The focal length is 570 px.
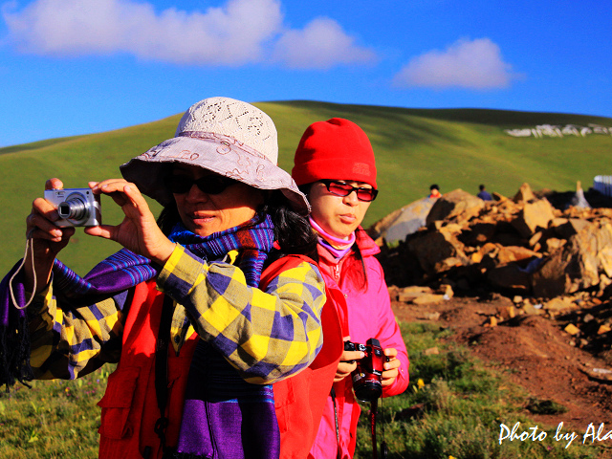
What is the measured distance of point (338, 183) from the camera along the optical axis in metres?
2.59

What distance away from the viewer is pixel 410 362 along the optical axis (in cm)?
605

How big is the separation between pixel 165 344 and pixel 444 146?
149 ft

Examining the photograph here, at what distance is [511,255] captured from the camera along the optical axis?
993 centimetres

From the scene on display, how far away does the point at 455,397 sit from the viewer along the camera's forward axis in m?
4.95

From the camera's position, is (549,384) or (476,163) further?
(476,163)

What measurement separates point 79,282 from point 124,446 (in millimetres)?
481

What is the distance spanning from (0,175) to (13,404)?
15.7m

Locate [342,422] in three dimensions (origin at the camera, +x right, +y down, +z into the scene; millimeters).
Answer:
(153, 800, 2350)

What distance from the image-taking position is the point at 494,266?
9.86 m

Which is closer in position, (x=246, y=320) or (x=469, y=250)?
(x=246, y=320)

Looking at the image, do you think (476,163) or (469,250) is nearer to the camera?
(469,250)

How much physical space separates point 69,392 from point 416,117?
59929mm

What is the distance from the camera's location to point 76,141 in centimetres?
3351

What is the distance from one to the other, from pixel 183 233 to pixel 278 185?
1.09 feet

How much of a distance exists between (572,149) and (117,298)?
2265 inches

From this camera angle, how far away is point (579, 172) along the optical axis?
44216 millimetres

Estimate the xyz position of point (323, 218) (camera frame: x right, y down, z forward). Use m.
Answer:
(0.08, -0.05, 2.54)

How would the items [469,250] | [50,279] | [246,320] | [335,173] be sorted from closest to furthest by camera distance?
1. [246,320]
2. [50,279]
3. [335,173]
4. [469,250]

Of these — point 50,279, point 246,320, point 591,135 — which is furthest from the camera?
point 591,135

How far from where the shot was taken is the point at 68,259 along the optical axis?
47.8ft

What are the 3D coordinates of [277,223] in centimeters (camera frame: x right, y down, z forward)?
(-9, -2, 189)

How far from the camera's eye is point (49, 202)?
1442 millimetres
